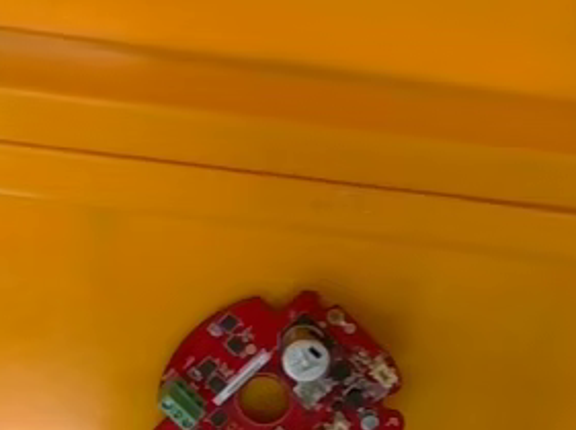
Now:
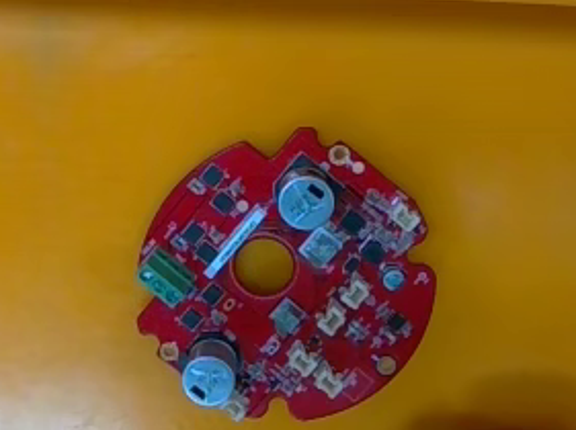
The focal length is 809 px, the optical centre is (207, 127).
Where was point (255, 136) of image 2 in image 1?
[266, 292]
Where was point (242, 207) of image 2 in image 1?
[251, 350]
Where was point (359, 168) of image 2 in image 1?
[351, 329]
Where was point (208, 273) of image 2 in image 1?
[216, 400]
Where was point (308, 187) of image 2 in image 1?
[309, 348]
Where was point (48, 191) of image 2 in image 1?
[88, 322]
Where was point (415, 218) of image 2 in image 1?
[392, 375]
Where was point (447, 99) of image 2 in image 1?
[428, 277]
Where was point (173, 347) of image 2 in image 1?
out of view
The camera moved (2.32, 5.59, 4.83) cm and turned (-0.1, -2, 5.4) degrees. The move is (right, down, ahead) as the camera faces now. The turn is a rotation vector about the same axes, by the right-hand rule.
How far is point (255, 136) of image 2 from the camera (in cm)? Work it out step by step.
In image 1: (266, 292)
Lens distortion: small
With the camera's turn undone = (266, 292) rotated by (0.1, 2, -5.4) degrees = (310, 283)
Shift in y = 283 − 136 = 147 px
Pixels from centre = 283 − 127 = 156 px
Depth = (focal length × move down − pixels from centre × move ahead) ÷ shift = (809 × 5.59 − 156 × 4.83) ÷ 147 = (4522.31 − 753.48) ÷ 147 = 3768.83 ÷ 147 = 25.6 cm
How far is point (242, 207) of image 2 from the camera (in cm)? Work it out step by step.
In image 1: (251, 350)
Lens distortion: small
With the camera's turn undone = (251, 350) rotated by (0.1, 2, -5.4) degrees = (300, 343)
Shift in y = 343 − 207 = 136 px
Pixels from centre = 343 − 127 = 216 px
Depth = (focal length × move down − pixels from centre × move ahead) ÷ shift = (809 × 5.59 − 216 × 4.83) ÷ 136 = (4522.31 − 1043.28) ÷ 136 = 3479.03 ÷ 136 = 25.6 cm
